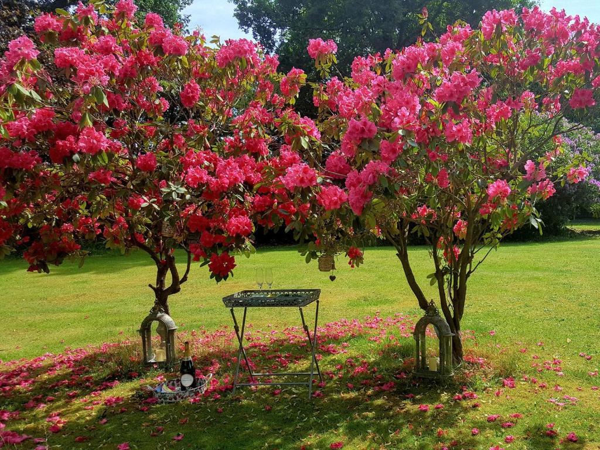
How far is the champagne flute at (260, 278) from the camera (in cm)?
502.7
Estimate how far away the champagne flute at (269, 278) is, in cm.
502.3
